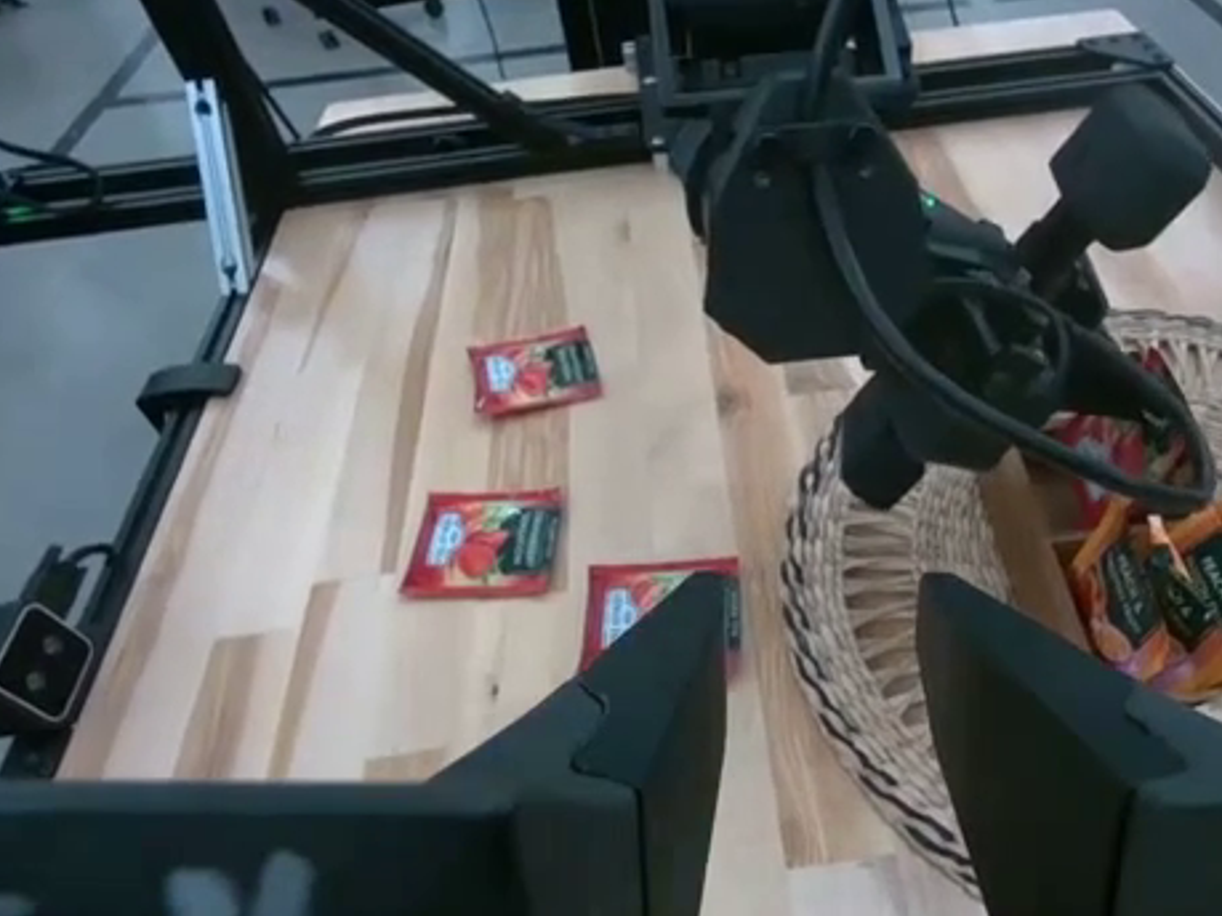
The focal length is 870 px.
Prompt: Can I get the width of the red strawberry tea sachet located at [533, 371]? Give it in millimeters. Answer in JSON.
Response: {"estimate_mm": 73}

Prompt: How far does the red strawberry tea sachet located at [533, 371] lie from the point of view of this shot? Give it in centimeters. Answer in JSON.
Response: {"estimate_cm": 53.9}

